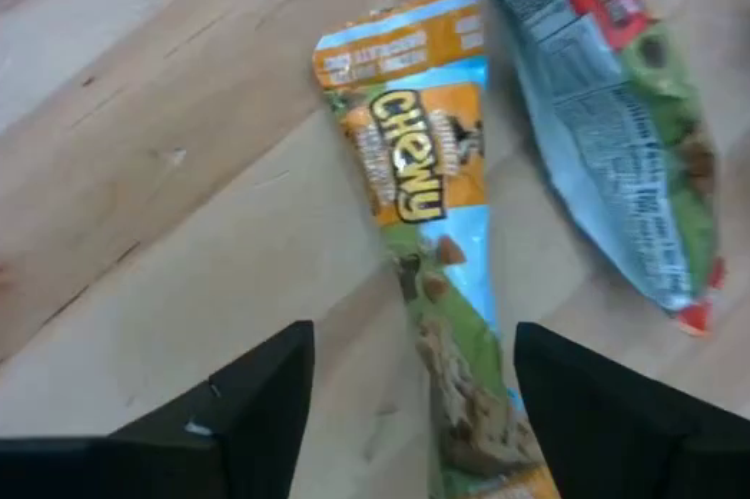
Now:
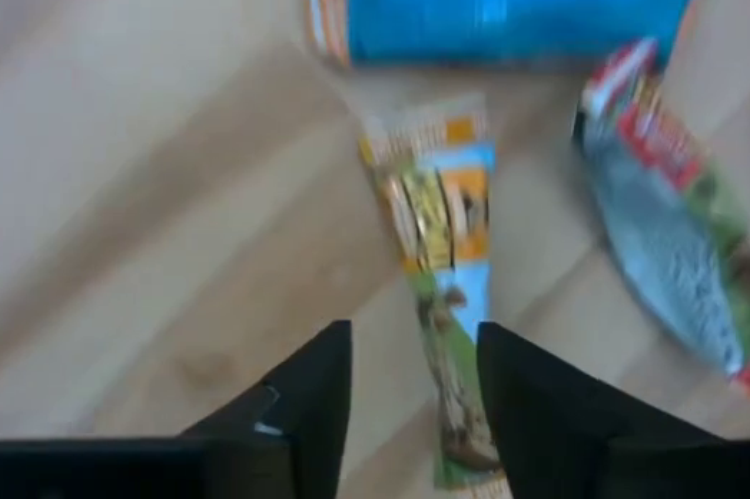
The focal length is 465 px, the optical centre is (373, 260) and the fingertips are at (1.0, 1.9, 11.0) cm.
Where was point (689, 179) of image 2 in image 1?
[633, 32]
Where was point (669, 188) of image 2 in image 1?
[606, 45]
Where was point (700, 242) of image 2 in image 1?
[643, 134]
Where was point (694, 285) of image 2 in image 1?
[636, 196]
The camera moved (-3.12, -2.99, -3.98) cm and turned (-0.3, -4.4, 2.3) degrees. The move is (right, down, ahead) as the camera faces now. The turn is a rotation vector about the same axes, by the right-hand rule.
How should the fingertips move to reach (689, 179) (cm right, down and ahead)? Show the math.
In image 1: (633, 32)
Lens distortion: small
Corrected for the turn = (633, 32) rotated by (0.3, 4.4, -2.3) degrees = (673, 7)
Disparity in y = 7 - 179 = -172 px
Pixels from centre = 7 - 260 = -253 px
Depth = (focal length * move down - pixels from centre * move ahead) / disparity = (465 * (-2.99) - (-253) * (-3.98)) / (-172) = (-1390.35 - 1006.94) / (-172) = -2397.29 / (-172) = 13.9 cm
Right of the camera = (x - centre x) * depth / focal length = (689 - 373) * 13.9 / 465 = 9.4 cm
Down from the camera = (y - centre y) * depth / focal length = (179 - 260) * 13.9 / 465 = -2.4 cm
Offset = (right, down, depth) - fingertips = (9.4, -2.4, 13.9) - (1.0, 1.9, 11.0) = (8.4, -4.3, 2.9) cm
Would the fingertips close on that exact spot? no
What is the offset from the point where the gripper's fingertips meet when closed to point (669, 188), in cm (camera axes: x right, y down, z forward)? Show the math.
In image 1: (606, 45)
Lens distortion: small
Corrected for the turn = (606, 45) rotated by (0.3, 4.4, -2.3) degrees = (644, 22)
Disparity in y = 22 - 188 = -166 px
Pixels from centre = 22 - 260 = -238 px
Depth = (focal length * move down - pixels from centre * move ahead) / disparity = (465 * (-2.99) - (-238) * (-3.98)) / (-166) = (-1390.35 - 947.24) / (-166) = -2337.59 / (-166) = 14.1 cm
Right of the camera = (x - centre x) * depth / focal length = (669 - 373) * 14.1 / 465 = 9.0 cm
Down from the camera = (y - centre y) * depth / focal length = (188 - 260) * 14.1 / 465 = -2.2 cm
Offset = (right, down, depth) - fingertips = (9.0, -2.2, 14.1) - (1.0, 1.9, 11.0) = (8.0, -4.1, 3.1) cm
Would the fingertips close on that exact spot? no
